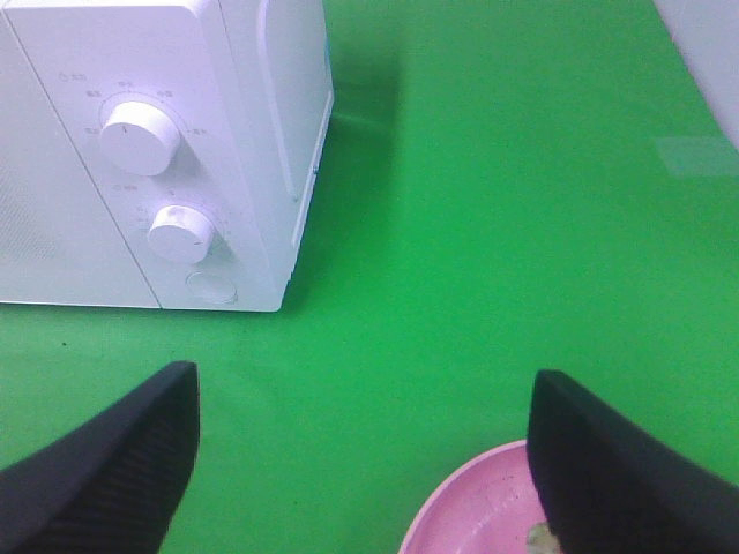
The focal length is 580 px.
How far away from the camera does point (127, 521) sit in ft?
0.282

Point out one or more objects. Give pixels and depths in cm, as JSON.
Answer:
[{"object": "round button", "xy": [213, 285], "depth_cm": 40.0}, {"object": "burger", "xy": [538, 538], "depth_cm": 32.0}]

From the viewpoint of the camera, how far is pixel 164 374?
107mm

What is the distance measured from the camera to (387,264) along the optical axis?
464mm

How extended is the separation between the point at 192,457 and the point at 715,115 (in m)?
0.612

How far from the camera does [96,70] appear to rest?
10.79 inches

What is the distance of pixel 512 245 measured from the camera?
0.471m

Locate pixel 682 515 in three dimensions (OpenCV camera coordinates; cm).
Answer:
(3.8, 3.2, 7.1)

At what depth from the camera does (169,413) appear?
0.327 feet

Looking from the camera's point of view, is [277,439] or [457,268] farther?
[457,268]

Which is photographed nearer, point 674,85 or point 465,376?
point 465,376

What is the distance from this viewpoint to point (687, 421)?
0.370 metres

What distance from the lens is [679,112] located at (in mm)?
567

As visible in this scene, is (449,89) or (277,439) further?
(449,89)

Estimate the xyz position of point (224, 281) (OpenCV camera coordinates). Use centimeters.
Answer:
(-9.9, 1.7, 39.6)

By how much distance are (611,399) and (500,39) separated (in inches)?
17.56

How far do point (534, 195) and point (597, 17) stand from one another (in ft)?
1.030

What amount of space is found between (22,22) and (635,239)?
43.3 cm
